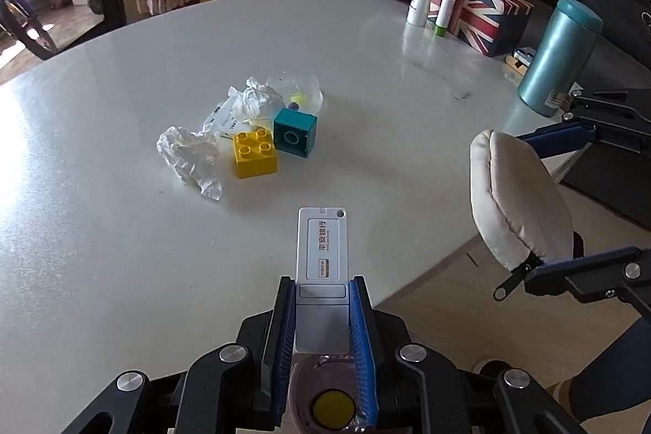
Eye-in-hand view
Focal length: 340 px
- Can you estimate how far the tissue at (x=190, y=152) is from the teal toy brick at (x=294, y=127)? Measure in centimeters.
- About 8.3 cm
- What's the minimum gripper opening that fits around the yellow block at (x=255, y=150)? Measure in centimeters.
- About 3.1 cm
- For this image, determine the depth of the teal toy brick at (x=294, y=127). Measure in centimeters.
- About 25.9 cm
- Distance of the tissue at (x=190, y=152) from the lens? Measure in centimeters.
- About 23.5 cm
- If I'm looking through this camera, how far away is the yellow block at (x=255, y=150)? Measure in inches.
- About 10.1 in
